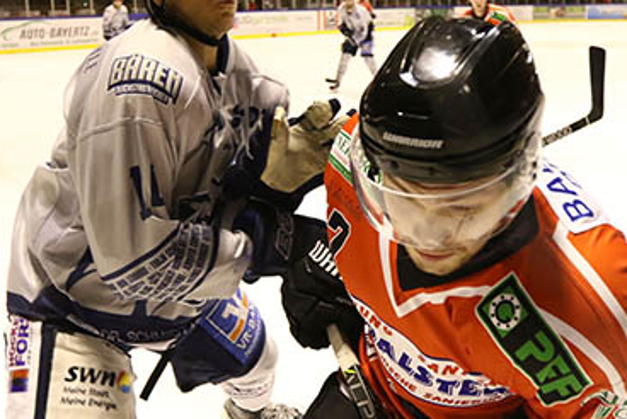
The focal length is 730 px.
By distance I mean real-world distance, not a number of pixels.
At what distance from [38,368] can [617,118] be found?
21.9 feet

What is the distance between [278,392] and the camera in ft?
8.24

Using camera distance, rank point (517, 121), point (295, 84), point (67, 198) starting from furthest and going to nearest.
point (295, 84)
point (67, 198)
point (517, 121)

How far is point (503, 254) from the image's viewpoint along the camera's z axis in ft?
3.33

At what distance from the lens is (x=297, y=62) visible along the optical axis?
40.3ft

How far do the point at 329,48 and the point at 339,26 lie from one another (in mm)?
4832

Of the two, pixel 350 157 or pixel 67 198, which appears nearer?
pixel 350 157

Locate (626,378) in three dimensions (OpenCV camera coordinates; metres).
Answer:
(0.40, 0.22, 0.98)

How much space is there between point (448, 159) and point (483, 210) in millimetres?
96

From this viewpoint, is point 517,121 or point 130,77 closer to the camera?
point 517,121

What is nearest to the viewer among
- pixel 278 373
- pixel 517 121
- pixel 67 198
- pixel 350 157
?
pixel 517 121

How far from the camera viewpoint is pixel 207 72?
4.81 ft

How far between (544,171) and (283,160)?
0.54 metres

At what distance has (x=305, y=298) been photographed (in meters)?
1.48

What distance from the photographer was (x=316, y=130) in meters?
1.55

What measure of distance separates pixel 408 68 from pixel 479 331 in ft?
1.25

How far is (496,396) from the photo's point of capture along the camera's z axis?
1221mm

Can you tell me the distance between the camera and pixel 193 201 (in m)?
1.48

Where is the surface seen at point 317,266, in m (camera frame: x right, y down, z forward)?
(0.01, 0.12, 1.49)

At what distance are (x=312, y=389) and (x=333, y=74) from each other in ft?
28.9

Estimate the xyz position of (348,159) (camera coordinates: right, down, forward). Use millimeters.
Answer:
(62, -91, 1325)

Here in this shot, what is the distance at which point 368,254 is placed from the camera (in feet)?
3.98

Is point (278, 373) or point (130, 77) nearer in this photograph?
point (130, 77)
